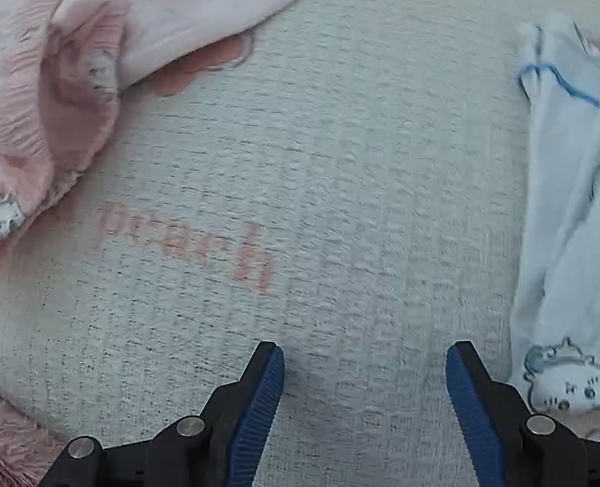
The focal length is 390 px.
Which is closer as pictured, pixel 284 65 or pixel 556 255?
pixel 556 255

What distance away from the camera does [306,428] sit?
0.439ft

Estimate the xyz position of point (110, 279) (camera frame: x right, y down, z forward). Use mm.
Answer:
(-84, 15, 155)

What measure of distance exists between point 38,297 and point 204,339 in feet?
0.30

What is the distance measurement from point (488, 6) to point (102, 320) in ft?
0.86

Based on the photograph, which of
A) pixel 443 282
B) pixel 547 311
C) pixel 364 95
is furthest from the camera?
pixel 364 95

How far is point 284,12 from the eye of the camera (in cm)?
18.4

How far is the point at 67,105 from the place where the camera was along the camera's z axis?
0.458 ft

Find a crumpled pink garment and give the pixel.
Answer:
[56, 85]

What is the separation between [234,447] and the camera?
76mm

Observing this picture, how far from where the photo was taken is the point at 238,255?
0.502 feet

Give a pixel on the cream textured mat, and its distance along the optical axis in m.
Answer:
(340, 135), 0.163 m

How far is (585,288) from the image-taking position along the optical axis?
0.380 feet

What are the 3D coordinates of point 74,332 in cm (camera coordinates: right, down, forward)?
(-10.3, 3.8, 15.0)

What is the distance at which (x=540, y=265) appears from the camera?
12.9cm

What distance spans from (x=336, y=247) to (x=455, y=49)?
12.2 cm

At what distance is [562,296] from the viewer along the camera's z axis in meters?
0.12

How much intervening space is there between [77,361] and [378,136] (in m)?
0.17

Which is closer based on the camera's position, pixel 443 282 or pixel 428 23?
pixel 443 282
